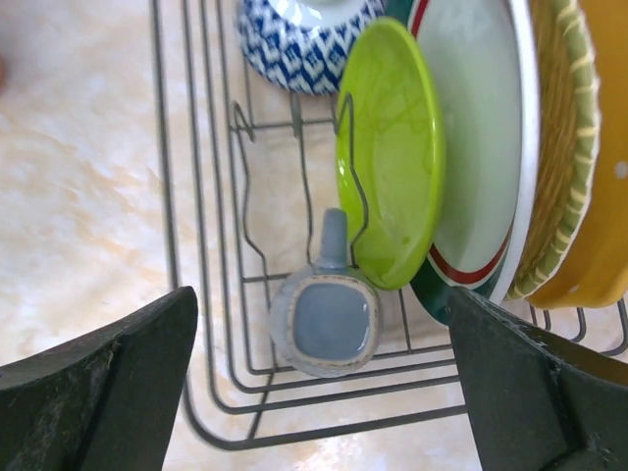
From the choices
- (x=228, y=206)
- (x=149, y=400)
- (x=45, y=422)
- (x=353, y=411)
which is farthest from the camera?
(x=228, y=206)

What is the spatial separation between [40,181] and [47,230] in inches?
1.48

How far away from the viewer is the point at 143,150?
0.324 m

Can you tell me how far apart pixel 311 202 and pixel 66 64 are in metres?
0.218

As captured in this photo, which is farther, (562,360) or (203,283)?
(203,283)

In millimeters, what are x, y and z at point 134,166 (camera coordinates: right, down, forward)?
(-133, -51, 322)

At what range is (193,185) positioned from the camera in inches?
12.62

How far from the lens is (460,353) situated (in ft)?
0.434

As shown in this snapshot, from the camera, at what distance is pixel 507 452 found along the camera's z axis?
98 millimetres

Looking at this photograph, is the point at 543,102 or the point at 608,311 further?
the point at 608,311

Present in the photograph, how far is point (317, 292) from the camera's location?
0.201 meters

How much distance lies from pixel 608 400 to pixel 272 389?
0.257m

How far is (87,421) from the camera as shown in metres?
0.082

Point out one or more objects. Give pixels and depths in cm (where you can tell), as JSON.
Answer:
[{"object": "small grey-blue cup", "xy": [328, 325], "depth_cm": 19.8}, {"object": "lime green plate", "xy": [393, 158], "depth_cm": 22.0}, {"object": "green-rimmed white plate", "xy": [478, 129]}, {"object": "olive-yellow plate", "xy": [560, 147], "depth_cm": 16.9}, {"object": "blue-white patterned bowl", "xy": [305, 44], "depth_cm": 27.7}]

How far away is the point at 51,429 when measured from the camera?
7.1 cm

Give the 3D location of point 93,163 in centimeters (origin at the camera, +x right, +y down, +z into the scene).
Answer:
(-16.3, -5.3, 32.1)

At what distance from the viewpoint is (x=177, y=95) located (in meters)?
0.334

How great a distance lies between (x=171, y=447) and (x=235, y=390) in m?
0.055
